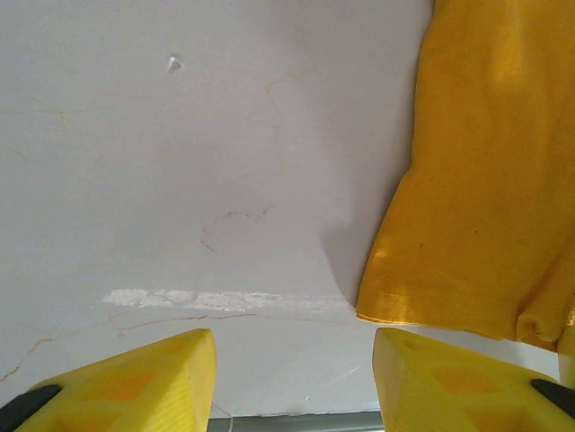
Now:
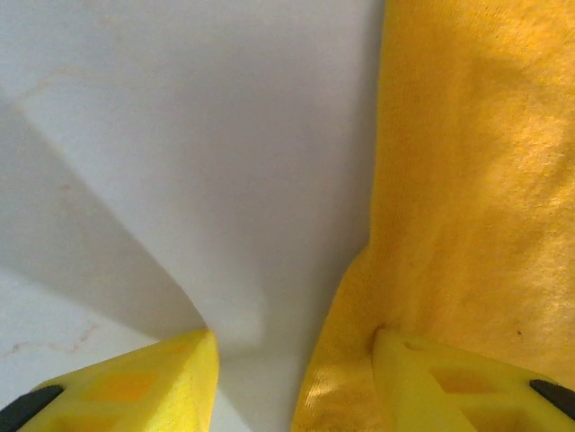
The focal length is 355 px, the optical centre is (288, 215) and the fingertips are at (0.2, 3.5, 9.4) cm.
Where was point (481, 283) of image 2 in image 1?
[458, 198]
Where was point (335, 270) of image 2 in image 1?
[391, 185]
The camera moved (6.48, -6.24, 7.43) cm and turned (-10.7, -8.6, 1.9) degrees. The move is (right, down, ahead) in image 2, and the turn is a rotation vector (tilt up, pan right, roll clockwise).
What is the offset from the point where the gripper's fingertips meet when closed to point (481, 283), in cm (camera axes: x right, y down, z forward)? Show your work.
Same point in image 1: (458, 198)
Lens distortion: small
Corrected for the turn = (458, 198) rotated by (10.7, 8.6, -1.9) degrees = (534, 118)
Disparity in y = 118 - 283 = -165 px
Pixels from centre = 118 - 215 = -97 px
Depth = (focal length × move down - pixels from centre × move ahead) / disparity = (355 × (-6.24) - (-97) × 7.43) / (-165) = (-2215.2 - (-720.71)) / (-165) = -1494.49 / (-165) = 9.1 cm
Right of the camera = (x - centre x) × depth / focal length = (481 - 288) × 9.1 / 355 = 4.9 cm
Down from the camera = (y - centre y) × depth / focal length = (283 - 215) × 9.1 / 355 = 1.7 cm
From the fingertips = (right, down, depth) - fingertips = (4.9, 1.7, 9.1) - (0.2, 3.5, 9.4) = (4.7, -1.8, -0.3) cm
Between the fingers? maybe
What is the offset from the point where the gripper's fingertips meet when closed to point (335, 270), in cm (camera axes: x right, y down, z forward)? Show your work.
Same point in image 1: (391, 185)
Lens distortion: small
Corrected for the turn = (391, 185) rotated by (10.7, 8.6, -1.9) degrees = (455, 108)
Disparity in y = 108 - 270 = -162 px
Pixels from centre = 108 - 215 = -107 px
Depth = (focal length × move down - pixels from centre × move ahead) / disparity = (355 × (-6.24) - (-107) × 7.43) / (-162) = (-2215.2 - (-795.01)) / (-162) = -1420.19 / (-162) = 8.8 cm
Right of the camera = (x - centre x) × depth / focal length = (335 - 288) × 8.8 / 355 = 1.2 cm
Down from the camera = (y - centre y) × depth / focal length = (270 - 215) × 8.8 / 355 = 1.4 cm
From the fingertips = (right, down, depth) - fingertips = (1.2, 1.4, 8.8) - (0.2, 3.5, 9.4) = (1.0, -2.1, -0.6) cm
Between the fingers? no
